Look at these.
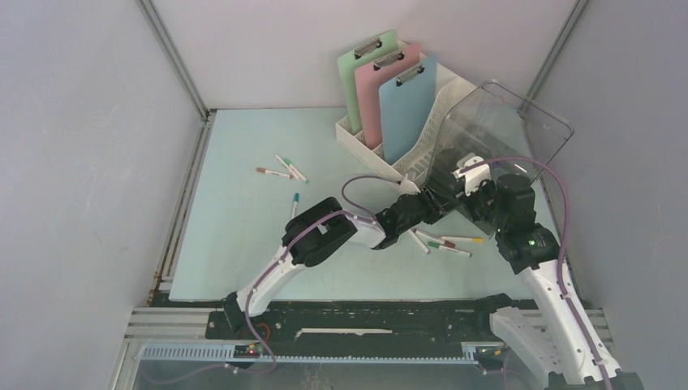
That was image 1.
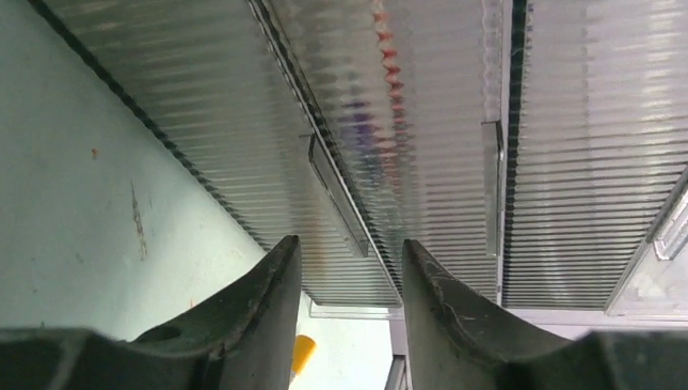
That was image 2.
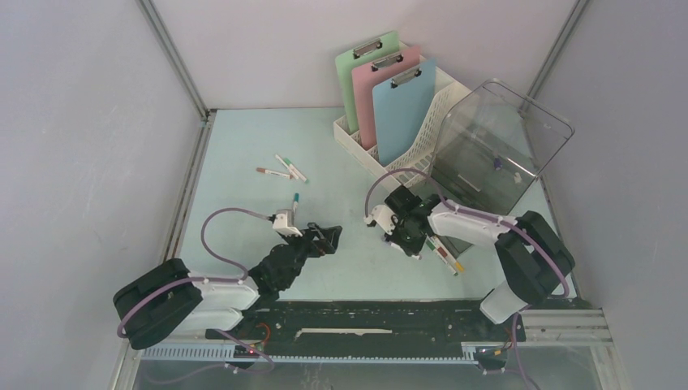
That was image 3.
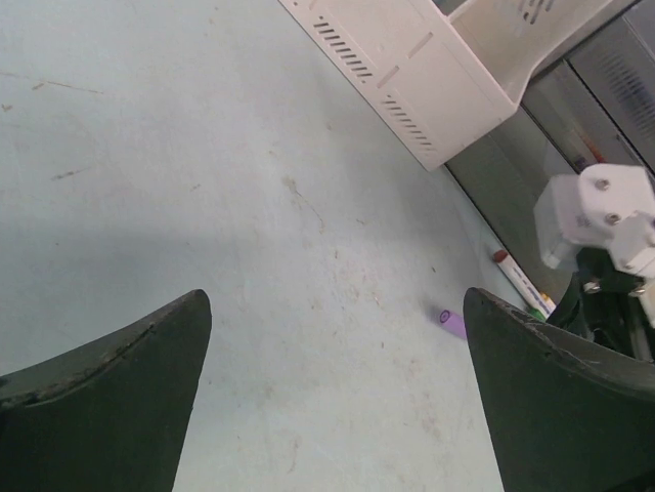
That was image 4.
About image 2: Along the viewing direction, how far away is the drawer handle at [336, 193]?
Approx. 15cm.
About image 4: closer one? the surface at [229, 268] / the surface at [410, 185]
The surface at [229, 268].
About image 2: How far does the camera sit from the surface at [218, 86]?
Approx. 12cm.
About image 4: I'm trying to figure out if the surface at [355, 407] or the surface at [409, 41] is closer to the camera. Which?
The surface at [355, 407].
